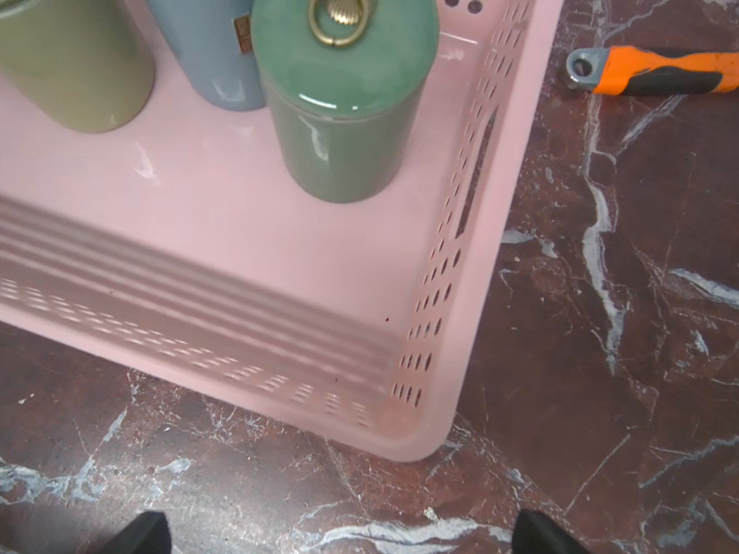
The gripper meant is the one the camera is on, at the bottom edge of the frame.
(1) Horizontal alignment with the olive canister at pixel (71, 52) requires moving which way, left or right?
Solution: left
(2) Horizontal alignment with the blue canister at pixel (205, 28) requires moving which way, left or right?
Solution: left
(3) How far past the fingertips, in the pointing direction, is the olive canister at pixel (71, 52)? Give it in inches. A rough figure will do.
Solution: about 6 in
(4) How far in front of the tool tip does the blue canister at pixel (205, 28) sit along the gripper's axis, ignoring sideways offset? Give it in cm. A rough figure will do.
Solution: about 16 cm
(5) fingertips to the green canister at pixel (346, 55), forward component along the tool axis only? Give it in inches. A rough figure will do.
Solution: about 4 in
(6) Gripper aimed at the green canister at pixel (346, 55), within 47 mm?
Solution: no
